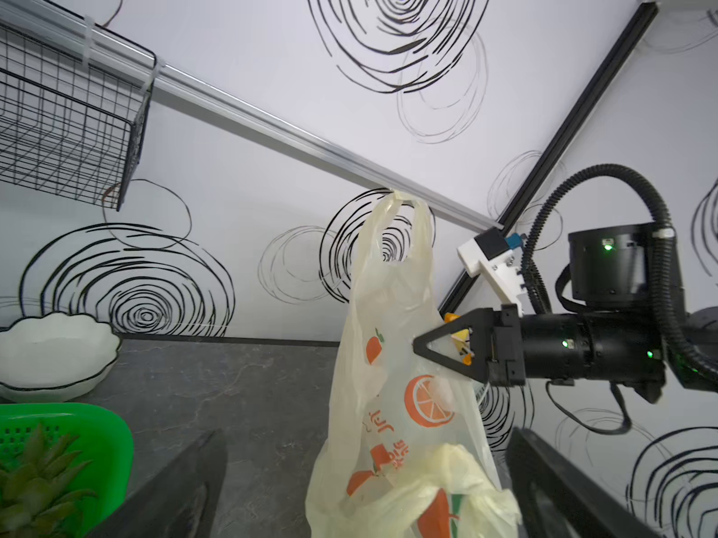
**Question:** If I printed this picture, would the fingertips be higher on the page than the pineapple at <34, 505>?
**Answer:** Yep

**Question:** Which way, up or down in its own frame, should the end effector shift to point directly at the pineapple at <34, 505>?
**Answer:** Down

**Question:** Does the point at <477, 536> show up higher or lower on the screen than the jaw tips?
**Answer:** Lower

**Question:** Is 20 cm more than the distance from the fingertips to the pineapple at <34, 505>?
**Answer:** Nope

